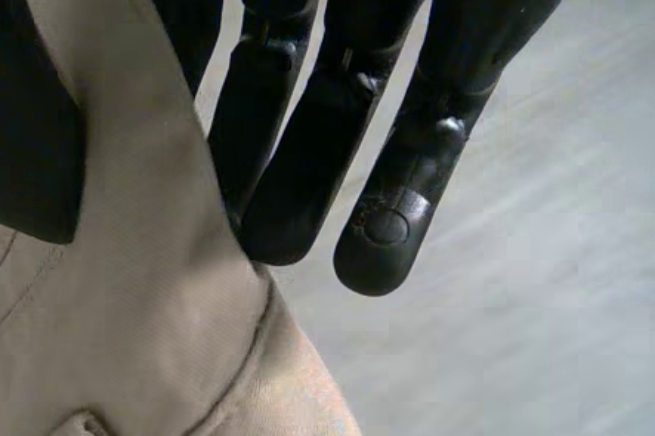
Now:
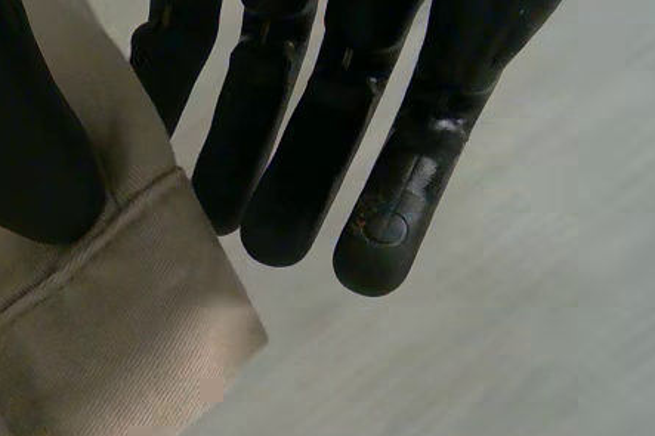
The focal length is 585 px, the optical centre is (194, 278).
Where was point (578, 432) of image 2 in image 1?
out of view
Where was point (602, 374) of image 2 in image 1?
out of view
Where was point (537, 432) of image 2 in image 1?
out of view
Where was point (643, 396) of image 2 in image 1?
out of view
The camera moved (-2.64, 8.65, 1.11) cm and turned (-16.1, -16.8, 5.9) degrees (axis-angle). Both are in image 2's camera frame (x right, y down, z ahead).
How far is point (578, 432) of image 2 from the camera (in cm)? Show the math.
Match in image 1: out of view, so can't triangulate
Depth by eye ≈ 47.4 cm
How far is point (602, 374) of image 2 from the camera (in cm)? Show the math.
Match in image 1: out of view, so can't triangulate
Depth by eye ≈ 47.7 cm
